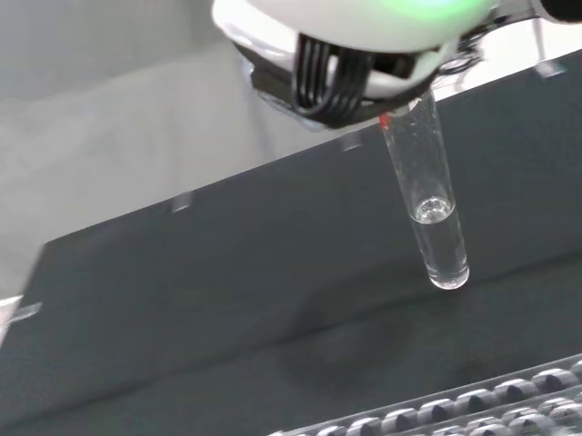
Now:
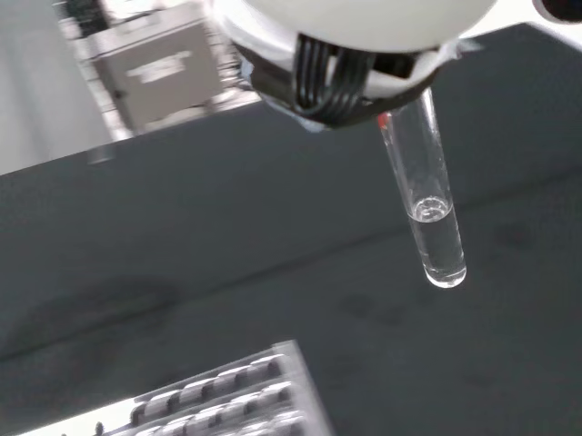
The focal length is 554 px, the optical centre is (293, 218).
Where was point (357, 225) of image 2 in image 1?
out of view
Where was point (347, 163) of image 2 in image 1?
out of view
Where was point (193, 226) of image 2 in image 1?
[466, 208]
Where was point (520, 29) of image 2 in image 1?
out of view
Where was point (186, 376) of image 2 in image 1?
[497, 365]
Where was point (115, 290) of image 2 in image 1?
[396, 273]
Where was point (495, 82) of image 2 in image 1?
out of view
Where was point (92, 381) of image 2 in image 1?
[392, 362]
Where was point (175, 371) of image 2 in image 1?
[483, 358]
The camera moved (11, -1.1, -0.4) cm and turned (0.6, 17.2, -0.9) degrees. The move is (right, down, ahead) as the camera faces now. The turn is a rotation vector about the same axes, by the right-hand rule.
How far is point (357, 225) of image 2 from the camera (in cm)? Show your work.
Same point in image 1: out of view, so can't triangulate
Estimated depth ≈ 57.6 cm
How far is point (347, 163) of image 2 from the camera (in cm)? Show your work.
Same point in image 1: out of view, so can't triangulate
Estimated depth ≈ 66.1 cm
